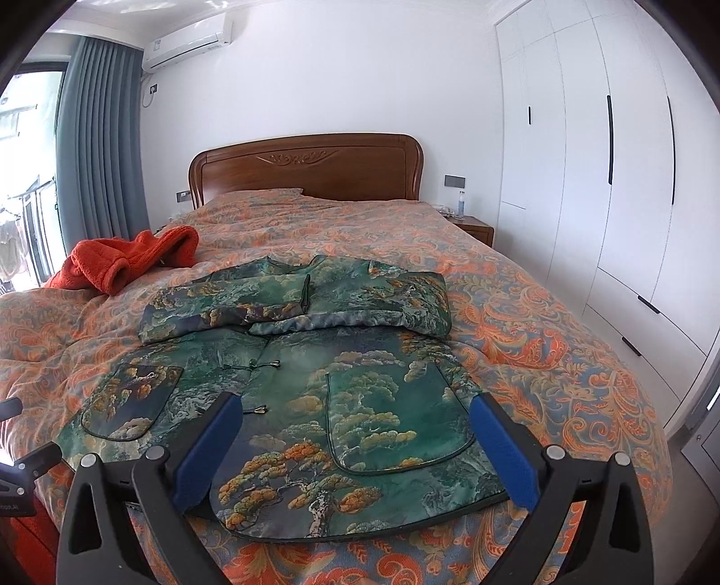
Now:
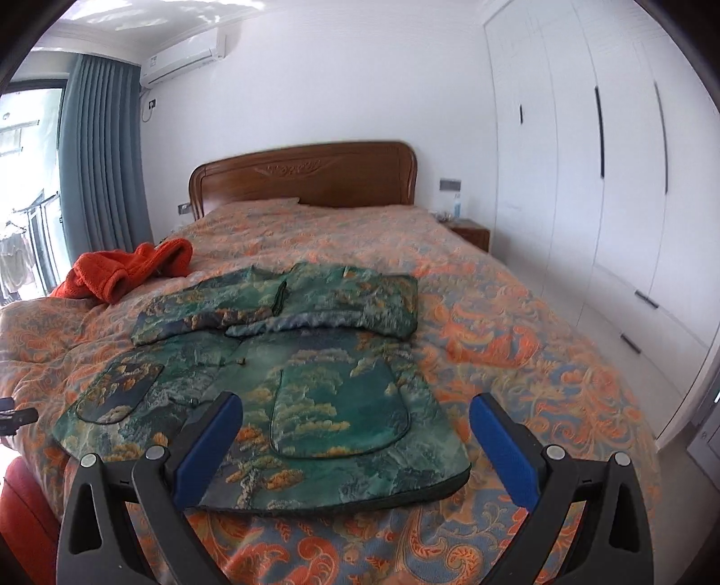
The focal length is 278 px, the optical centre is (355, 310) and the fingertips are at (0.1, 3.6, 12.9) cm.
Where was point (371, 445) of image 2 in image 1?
[443, 454]
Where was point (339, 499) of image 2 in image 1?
[426, 513]
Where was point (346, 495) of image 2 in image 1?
[432, 508]
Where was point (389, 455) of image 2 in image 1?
[464, 463]
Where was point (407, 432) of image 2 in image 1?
[475, 437]
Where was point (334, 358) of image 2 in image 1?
[382, 361]
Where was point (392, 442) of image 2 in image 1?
[463, 448]
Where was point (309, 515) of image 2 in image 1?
[391, 533]
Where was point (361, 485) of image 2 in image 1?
[444, 496]
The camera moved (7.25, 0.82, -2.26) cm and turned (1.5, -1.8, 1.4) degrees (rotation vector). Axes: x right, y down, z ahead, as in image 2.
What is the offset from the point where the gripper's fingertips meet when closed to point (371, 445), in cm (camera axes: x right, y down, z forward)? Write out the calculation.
Match in image 1: (443, 454)
Lens distortion: too large to triangulate
Depth ≈ 22.7 cm
Right of the camera ≈ 1.5 cm
Down from the camera ≈ 12.1 cm
Offset = (right, down, depth) - fingertips = (1.5, 12.1, 22.7) - (0.1, 3.6, 12.9) = (1.4, 8.5, 9.8) cm
Between the fingers? no
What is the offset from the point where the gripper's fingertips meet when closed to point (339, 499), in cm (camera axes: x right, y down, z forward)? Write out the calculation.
Match in image 1: (426, 513)
Lens distortion: too large to triangulate
Depth ≈ 17.7 cm
Right of the camera ≈ -1.2 cm
Down from the camera ≈ 14.6 cm
Offset = (right, down, depth) - fingertips = (-1.2, 14.6, 17.7) - (0.1, 3.6, 12.9) = (-1.3, 11.0, 4.8) cm
Between the fingers? no
